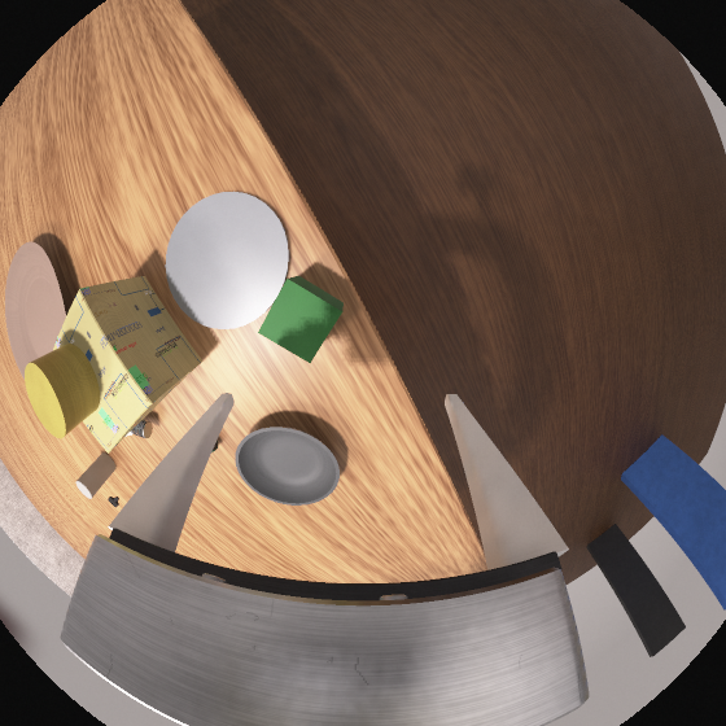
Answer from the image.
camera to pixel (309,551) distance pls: Pixel (309,551) sits about 11.1 inches away.
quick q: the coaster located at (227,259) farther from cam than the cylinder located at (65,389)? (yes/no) yes
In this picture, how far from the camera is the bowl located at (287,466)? Somewhere near 8.8 inches.
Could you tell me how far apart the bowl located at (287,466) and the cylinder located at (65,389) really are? My estimate is 7.2 inches.
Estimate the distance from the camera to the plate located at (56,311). 6.1 inches from the camera.
